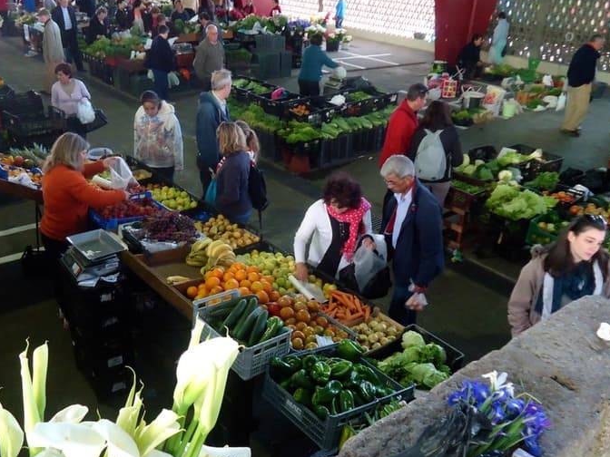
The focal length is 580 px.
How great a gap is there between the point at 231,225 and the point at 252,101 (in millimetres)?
5165

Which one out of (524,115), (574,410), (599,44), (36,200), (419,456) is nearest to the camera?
(419,456)

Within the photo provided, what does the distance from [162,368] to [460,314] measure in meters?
3.00

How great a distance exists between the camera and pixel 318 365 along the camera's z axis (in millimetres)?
3334

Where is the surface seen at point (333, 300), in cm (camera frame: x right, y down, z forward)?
(21, 54, 433)

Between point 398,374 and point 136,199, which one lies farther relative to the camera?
point 136,199

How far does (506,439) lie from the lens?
185 cm

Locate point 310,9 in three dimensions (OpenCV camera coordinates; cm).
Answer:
(21, -870, 2327)

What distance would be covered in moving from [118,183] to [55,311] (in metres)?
1.40

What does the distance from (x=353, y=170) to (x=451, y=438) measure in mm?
7766

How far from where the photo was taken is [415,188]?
4.36 m

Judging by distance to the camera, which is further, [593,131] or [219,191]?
[593,131]

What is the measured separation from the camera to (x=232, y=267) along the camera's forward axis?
14.3ft

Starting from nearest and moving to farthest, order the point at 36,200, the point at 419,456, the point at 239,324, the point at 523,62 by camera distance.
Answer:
the point at 419,456
the point at 239,324
the point at 36,200
the point at 523,62

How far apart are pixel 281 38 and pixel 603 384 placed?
14.0 m

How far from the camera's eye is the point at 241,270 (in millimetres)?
4305

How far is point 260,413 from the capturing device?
3.91 metres

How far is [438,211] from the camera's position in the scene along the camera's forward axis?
4.29 m

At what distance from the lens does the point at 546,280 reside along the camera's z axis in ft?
12.3

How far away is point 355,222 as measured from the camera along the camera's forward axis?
442 cm

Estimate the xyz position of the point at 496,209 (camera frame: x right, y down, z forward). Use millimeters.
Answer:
(2142, -204, 6571)

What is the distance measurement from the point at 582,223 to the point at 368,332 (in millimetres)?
1526

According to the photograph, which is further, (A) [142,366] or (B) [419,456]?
(A) [142,366]
